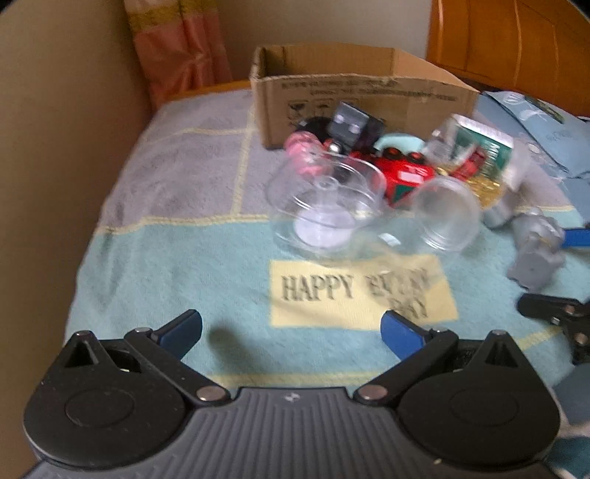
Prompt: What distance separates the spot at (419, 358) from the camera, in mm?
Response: The spot at (419, 358) sits about 74 mm away.

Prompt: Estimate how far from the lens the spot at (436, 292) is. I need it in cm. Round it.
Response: The camera is 16 cm from the spot at (436, 292).

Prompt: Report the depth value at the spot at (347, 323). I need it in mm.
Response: Estimated at 156 mm.

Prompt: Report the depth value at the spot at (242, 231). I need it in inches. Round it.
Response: Maybe 8 in.

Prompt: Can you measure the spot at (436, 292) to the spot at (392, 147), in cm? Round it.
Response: ~13 cm

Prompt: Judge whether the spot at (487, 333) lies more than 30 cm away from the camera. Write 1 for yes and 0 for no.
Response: 0

